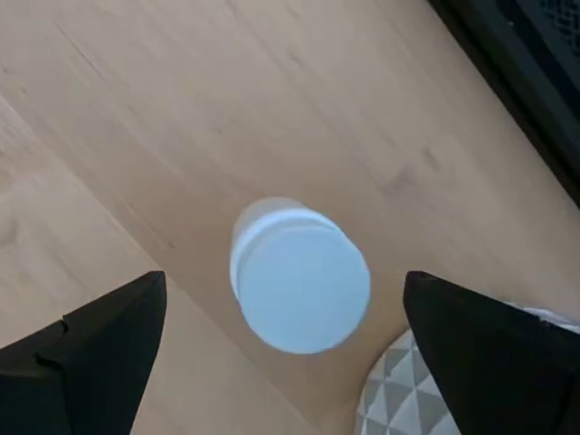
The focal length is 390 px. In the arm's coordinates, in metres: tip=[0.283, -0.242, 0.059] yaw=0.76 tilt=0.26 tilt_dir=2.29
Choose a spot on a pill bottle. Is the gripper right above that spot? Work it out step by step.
Pill bottle: at (299, 277)
Where the gripper would land: (284, 285)
Offset right in the image ~ 0.003 m
Offset up in the image ~ 0.004 m
Image right, in the arm's axes = (cos(yaw), sin(yaw)) = (cos(0.76), sin(0.76)) = (0.725, 0.689)
Image up, in the arm's axes = (-sin(yaw), cos(yaw)) = (-0.689, 0.725)
Move = offset right * image right + offset up * image up = 0.003 * (0.725, 0.689) + 0.004 * (-0.689, 0.725) = (-0.001, 0.005) m
Goal = tip + move = (0.283, -0.242) + (-0.001, 0.005) = (0.282, -0.237) m
Length of the move = sqrt((-0.001)**2 + 0.005**2) = 0.005 m
Lined up (within 0.02 m)? 0.005 < 0.02, so yes
